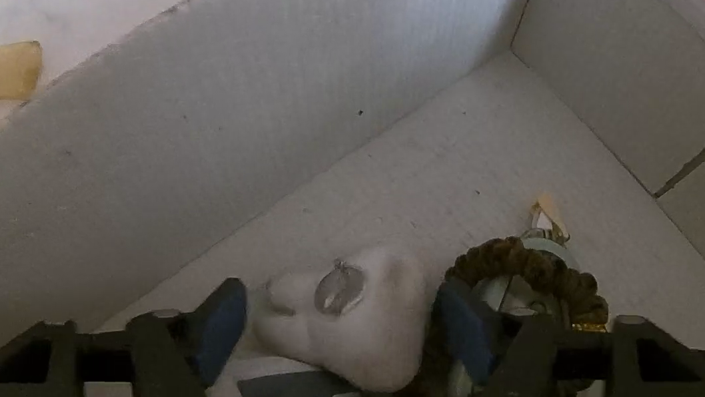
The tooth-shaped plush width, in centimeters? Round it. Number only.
4
